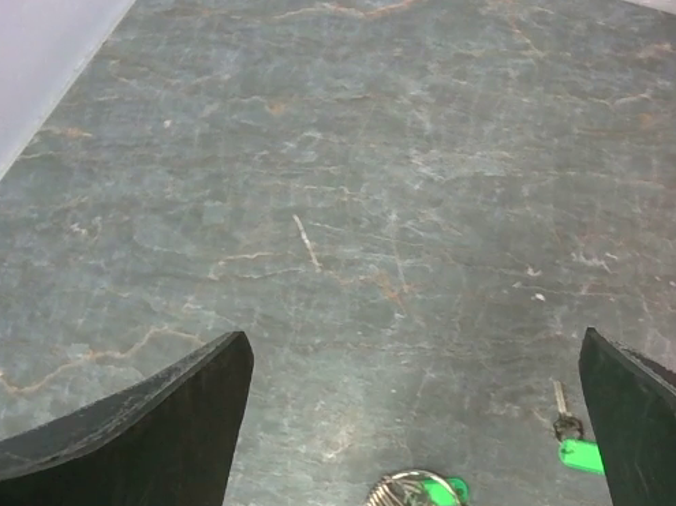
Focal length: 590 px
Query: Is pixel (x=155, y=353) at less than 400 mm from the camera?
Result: Nope
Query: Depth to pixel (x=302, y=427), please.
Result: 525 mm, roughly.
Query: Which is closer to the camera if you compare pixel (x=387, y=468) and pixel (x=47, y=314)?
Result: pixel (x=387, y=468)
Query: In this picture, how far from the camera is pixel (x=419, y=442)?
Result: 493 mm from the camera.
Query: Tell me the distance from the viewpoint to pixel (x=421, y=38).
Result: 657 mm, roughly.
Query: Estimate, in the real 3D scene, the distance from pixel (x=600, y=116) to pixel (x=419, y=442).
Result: Around 364 mm.
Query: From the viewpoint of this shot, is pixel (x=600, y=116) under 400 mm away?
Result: Nope
